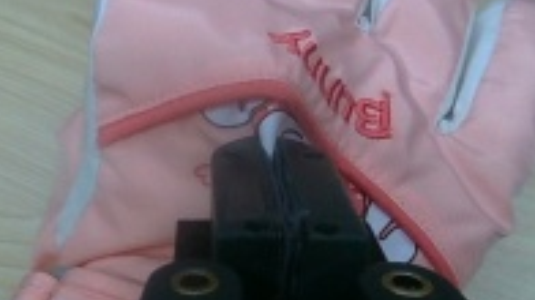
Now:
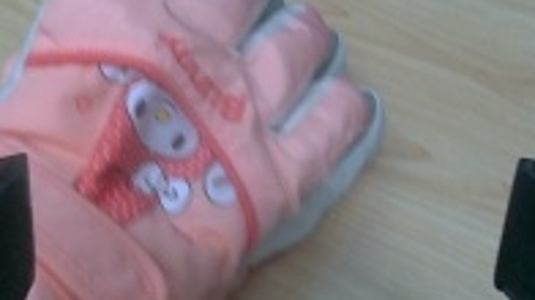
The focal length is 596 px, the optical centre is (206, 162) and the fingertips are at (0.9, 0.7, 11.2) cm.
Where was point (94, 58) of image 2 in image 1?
[192, 104]
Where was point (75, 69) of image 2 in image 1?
[170, 129]
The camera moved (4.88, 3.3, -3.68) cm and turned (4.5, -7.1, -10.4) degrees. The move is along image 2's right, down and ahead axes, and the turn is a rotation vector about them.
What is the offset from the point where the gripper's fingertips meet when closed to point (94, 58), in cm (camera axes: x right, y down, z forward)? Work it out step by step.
Match in image 1: (192, 104)
Lens distortion: small
Corrected for the turn = (192, 104) rotated by (-4.5, 7.1, 10.4) degrees = (272, 156)
Parallax in x = 272 - 94 = 178 px
Pixels from centre = 272 - 206 = 66 px
Depth = (focal length * move right - pixels from centre * move ahead) / parallax = (596 * 4.88 - 66 * (-3.68)) / 178 = (2908.48 - (-242.88)) / 178 = 3151.36 / 178 = 17.7 cm
Right of the camera = (x - centre x) * depth / focal length = (94 - 206) * 17.7 / 596 = -3.3 cm
Down from the camera = (y - centre y) * depth / focal length = (58 - 162) * 17.7 / 596 = -3.1 cm
Offset = (right, down, depth) - fingertips = (-3.3, -3.1, 17.7) - (0.9, 0.7, 11.2) = (-4.2, -3.8, 6.5) cm
If I closed now, would that point be between the fingertips? no
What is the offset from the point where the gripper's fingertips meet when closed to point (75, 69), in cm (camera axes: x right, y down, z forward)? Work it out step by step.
Match in image 1: (170, 129)
Lens distortion: small
Corrected for the turn = (170, 129) rotated by (-4.5, 7.1, 10.4) degrees = (246, 176)
Parallax in x = 246 - 75 = 171 px
Pixels from centre = 246 - 206 = 40 px
Depth = (focal length * move right - pixels from centre * move ahead) / parallax = (596 * 4.88 - 40 * (-3.68)) / 171 = (2908.48 - (-147.2)) / 171 = 3055.68 / 171 = 17.9 cm
Right of the camera = (x - centre x) * depth / focal length = (75 - 206) * 17.9 / 596 = -3.9 cm
Down from the camera = (y - centre y) * depth / focal length = (69 - 162) * 17.9 / 596 = -2.8 cm
Offset = (right, down, depth) - fingertips = (-3.9, -2.8, 17.9) - (0.9, 0.7, 11.2) = (-4.8, -3.5, 6.7) cm
If I closed now, would that point be between the fingertips? no
